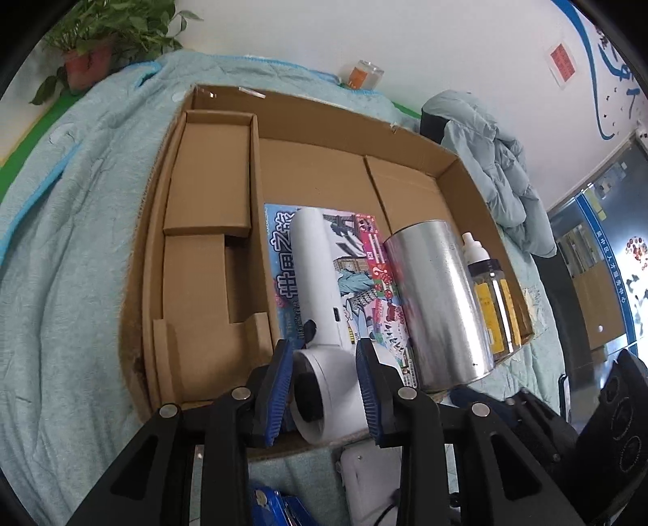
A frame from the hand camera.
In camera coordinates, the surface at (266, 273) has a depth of 163mm.
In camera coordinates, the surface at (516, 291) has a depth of 303mm.
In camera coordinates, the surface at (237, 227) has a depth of 185mm.
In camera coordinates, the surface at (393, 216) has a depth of 337mm.
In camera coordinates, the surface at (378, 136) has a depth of 339mm.
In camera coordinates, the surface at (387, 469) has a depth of 193mm.
